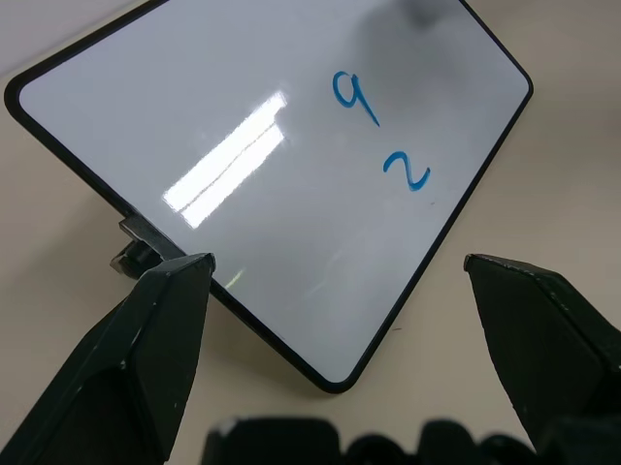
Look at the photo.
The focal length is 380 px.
### closer to camera: the point at (386, 256) or the point at (88, 104)?
point at (88, 104)

### Please compare the point at (401, 51) and the point at (144, 153) and say which is nearer to the camera.
point at (144, 153)

### closer one? the point at (375, 344) / the point at (501, 168)
point at (375, 344)

### Estimate the distance between the camera and the point at (371, 213). Answer in inches. Just the number.
8.4

### Please estimate how far the point at (88, 104) lies from the point at (375, 344). Answer in inches. Just the number.
7.0

### Can you estimate how far the point at (386, 256) is from the point at (371, 213)? Answer in inches. Just the number.
1.0

